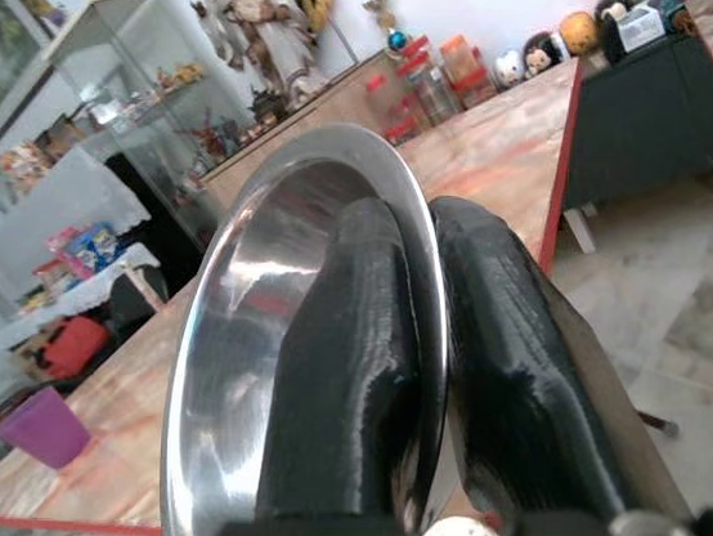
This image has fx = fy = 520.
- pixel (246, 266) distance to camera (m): 0.186
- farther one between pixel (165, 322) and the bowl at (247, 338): pixel (165, 322)
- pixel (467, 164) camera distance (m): 0.751
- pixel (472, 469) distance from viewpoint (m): 0.069
